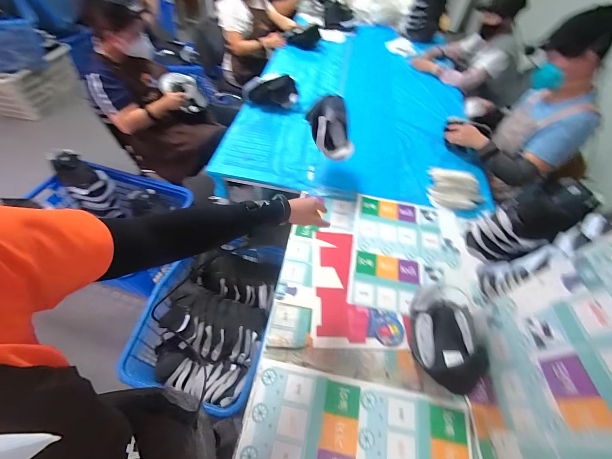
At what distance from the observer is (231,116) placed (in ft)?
5.352

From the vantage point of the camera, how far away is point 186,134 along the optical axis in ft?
5.040

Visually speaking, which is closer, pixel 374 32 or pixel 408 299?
pixel 408 299

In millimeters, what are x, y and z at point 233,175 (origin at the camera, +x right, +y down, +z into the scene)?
(-307, -229, 1194)

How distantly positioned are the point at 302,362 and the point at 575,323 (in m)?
0.594

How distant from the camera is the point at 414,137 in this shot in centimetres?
141.0

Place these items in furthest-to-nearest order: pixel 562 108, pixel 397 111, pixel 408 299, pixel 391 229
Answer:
1. pixel 397 111
2. pixel 562 108
3. pixel 391 229
4. pixel 408 299

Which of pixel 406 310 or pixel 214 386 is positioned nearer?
pixel 406 310

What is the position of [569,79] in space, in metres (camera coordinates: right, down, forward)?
(1.064, -0.607, 1.137)

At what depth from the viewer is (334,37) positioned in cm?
223.5

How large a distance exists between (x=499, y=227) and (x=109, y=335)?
1.884 meters

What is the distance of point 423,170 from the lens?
4.100ft

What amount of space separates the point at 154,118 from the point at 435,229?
1.484m

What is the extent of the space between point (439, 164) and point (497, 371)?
0.872 m

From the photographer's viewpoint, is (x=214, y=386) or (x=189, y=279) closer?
(x=214, y=386)

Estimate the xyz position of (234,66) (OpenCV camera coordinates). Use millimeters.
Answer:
(-545, -1237, 2130)

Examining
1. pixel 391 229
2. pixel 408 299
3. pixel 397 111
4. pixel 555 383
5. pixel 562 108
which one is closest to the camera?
pixel 555 383

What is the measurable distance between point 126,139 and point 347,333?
5.304 ft

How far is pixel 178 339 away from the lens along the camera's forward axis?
4.214 ft

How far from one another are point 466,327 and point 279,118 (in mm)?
1219

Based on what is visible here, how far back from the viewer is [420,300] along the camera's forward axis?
855 millimetres

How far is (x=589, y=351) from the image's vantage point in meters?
0.504

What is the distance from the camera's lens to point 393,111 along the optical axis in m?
1.605
